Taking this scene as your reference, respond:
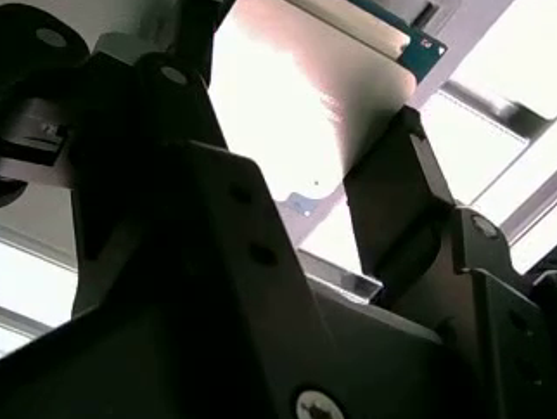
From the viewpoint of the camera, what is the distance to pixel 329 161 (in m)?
0.157

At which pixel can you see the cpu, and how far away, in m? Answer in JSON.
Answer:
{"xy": [293, 108], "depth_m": 0.148}

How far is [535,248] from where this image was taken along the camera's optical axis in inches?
9.18

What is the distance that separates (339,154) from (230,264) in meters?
0.082

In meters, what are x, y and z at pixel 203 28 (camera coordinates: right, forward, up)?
(-0.015, 0.136, 0.037)

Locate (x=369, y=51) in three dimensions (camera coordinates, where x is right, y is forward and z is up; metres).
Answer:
(0.019, 0.142, 0.033)

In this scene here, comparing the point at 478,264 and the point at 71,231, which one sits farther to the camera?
the point at 71,231

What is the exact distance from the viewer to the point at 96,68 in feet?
0.373

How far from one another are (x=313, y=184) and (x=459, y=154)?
68 millimetres

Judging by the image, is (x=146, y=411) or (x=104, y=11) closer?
(x=146, y=411)

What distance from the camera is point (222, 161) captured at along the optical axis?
9.4cm

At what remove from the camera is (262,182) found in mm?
95

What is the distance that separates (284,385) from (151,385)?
0.014 m

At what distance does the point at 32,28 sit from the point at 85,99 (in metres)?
0.015

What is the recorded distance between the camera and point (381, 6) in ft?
0.524

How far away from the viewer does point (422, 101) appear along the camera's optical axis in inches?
7.41

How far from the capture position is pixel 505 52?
7.36 inches

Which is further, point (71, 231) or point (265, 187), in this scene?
point (71, 231)
